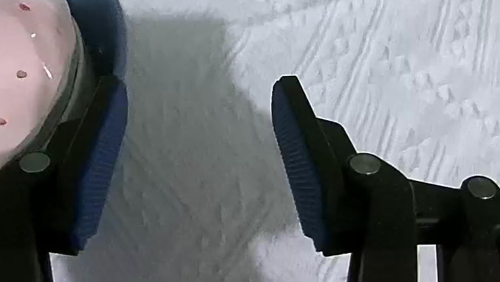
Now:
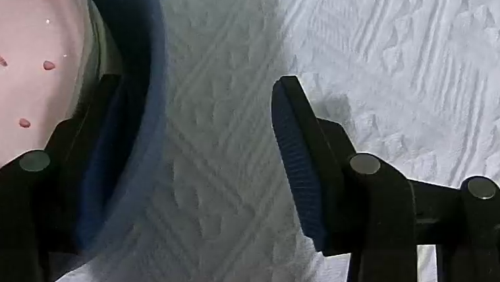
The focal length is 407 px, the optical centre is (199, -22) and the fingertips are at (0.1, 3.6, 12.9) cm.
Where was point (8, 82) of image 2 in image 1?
out of view
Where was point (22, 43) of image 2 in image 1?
[2, 54]
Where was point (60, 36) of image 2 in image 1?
[39, 51]
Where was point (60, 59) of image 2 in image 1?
[38, 70]
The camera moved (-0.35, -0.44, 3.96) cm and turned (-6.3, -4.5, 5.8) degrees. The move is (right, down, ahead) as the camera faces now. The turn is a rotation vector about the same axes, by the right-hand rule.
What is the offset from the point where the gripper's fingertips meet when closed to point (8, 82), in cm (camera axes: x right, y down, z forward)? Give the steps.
Same point in image 1: out of view, so can't triangulate
Estimated depth: about 17.9 cm
Right of the camera: about -9.3 cm
Down from the camera: about 5.1 cm
From the fingertips = (right, down, depth) - fingertips = (-9.3, 5.1, 17.9) - (0.1, 3.6, 12.9) = (-9.4, 1.5, 5.0) cm
Between the fingers? no
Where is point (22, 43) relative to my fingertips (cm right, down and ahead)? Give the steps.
Same point in image 1: (2, 54)
Lens distortion: too large to triangulate
Estimated depth: about 17.9 cm
Right of the camera: about -8.4 cm
Down from the camera: about 3.1 cm
From the fingertips = (right, down, depth) - fingertips = (-8.4, 3.1, 17.9) - (0.1, 3.6, 12.9) = (-8.5, -0.5, 5.0) cm
Between the fingers? no
